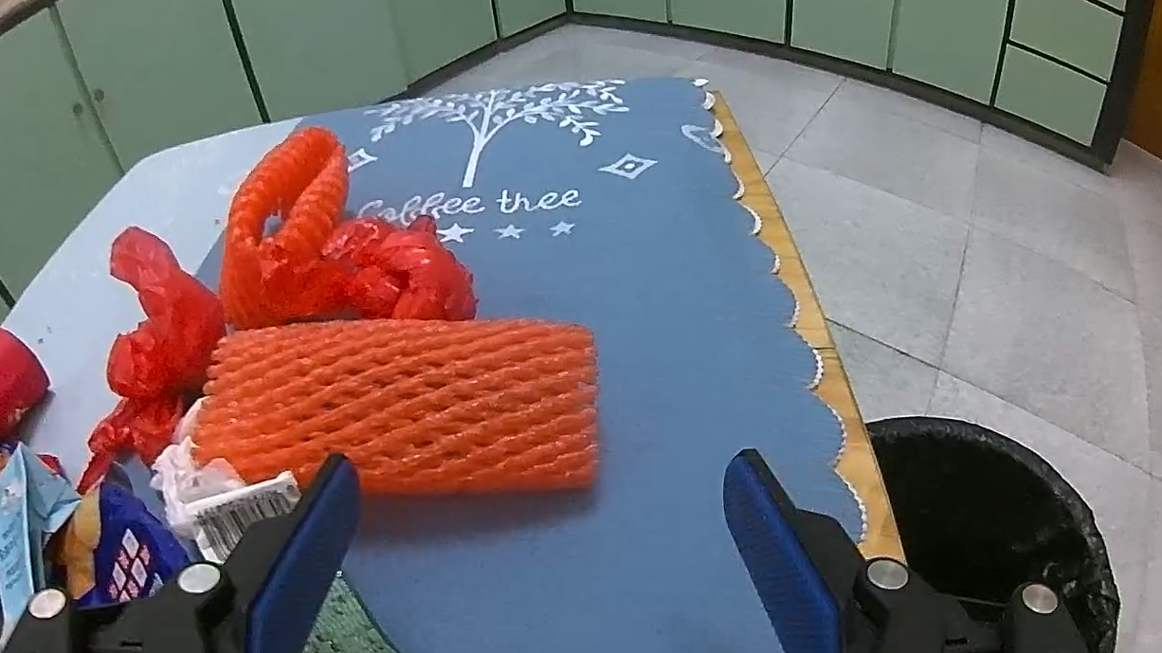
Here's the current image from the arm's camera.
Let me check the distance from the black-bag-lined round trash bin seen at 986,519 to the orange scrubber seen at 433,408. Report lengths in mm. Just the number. 501
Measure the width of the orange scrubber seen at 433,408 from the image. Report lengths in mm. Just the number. 54
